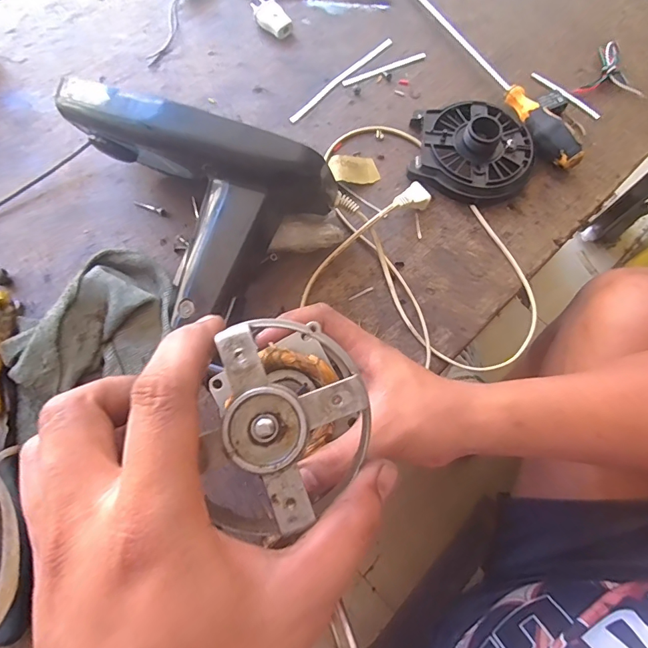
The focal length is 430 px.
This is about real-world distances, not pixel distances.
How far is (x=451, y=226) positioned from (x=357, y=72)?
214 millimetres

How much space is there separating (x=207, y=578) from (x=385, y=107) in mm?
461

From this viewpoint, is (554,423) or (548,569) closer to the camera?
(554,423)

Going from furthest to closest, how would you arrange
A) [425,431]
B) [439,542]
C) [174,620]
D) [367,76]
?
1. [439,542]
2. [367,76]
3. [425,431]
4. [174,620]

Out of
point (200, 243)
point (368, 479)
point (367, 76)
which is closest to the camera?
point (368, 479)

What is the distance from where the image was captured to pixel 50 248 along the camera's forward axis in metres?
0.423

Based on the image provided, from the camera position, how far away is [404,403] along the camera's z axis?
0.268 meters

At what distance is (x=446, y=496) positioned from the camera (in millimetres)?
785

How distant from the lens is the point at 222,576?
0.467ft

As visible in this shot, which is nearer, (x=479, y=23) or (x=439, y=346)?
(x=439, y=346)

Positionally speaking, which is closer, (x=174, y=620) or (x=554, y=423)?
(x=174, y=620)

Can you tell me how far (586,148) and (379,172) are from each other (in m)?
0.227

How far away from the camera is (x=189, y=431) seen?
0.503 feet

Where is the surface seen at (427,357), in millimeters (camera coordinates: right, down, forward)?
(93, 29, 374)

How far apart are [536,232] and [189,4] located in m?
0.480

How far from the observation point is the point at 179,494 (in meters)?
0.144

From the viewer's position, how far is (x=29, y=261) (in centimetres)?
42.0

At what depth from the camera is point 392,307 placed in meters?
0.393

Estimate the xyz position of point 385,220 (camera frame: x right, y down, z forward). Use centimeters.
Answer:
(6.3, -10.3, 41.7)

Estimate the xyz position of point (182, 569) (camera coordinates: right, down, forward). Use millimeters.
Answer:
(-42, 73, 136)

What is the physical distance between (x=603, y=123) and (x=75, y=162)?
0.567 meters

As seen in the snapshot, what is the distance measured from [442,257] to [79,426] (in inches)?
13.11

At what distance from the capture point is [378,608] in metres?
0.764
